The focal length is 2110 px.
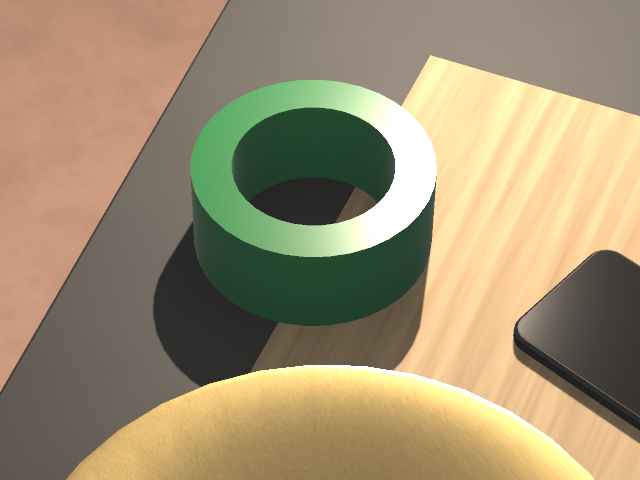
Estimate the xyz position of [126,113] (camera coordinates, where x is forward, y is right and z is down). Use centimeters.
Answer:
(204.9, -18.8, -12.3)

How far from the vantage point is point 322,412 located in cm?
92.6

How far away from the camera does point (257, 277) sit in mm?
959

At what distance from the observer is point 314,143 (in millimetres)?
1021

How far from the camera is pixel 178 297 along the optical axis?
3.237ft

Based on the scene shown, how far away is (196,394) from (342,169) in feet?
0.521

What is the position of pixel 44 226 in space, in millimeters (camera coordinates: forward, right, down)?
(1949, -254, -12)

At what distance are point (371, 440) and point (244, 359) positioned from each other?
7.9cm

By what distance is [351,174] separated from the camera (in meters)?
1.030

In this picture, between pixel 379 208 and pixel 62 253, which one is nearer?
pixel 379 208

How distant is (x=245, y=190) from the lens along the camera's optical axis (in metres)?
1.018

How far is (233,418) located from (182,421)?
0.88 inches

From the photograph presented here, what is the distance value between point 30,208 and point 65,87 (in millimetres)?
163

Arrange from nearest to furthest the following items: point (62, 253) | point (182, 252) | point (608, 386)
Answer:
point (608, 386), point (182, 252), point (62, 253)

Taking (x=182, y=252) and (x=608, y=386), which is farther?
(x=182, y=252)

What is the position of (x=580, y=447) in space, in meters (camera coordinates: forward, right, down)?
(0.930, 0.115, 0.091)

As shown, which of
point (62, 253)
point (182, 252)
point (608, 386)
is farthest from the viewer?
point (62, 253)

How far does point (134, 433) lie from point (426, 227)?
16.9 cm

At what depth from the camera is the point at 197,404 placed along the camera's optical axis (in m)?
0.925

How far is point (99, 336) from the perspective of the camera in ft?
3.184

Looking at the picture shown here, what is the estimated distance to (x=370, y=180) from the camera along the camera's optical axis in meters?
1.023
